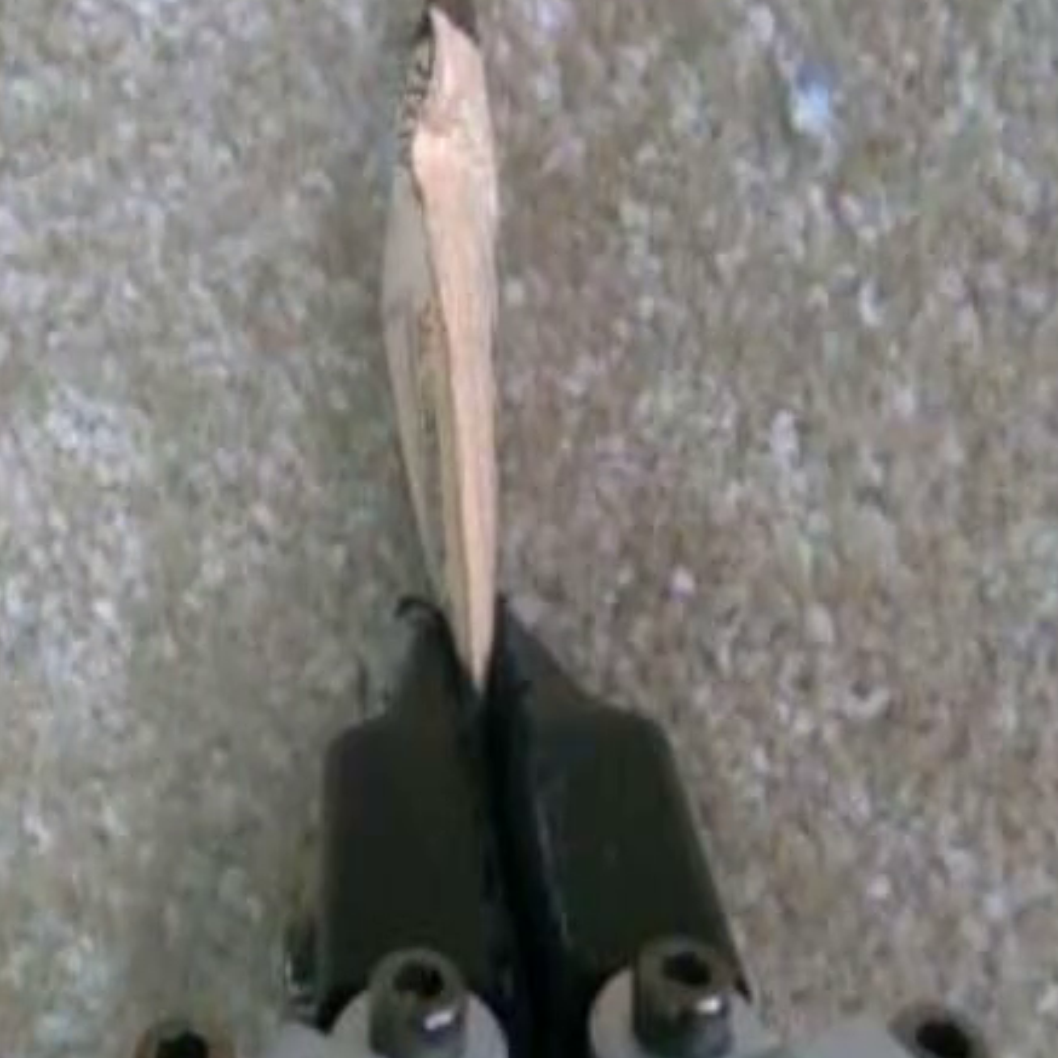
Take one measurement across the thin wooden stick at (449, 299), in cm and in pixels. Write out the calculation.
True size ≈ 1.3 cm
Edge pixels: (383, 299), (497, 300)
Apparent size = √((497 − 383)² + (300 − 299)²) = 114 px
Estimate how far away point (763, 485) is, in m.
0.122
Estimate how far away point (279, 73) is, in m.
0.149
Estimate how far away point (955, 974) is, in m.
0.106
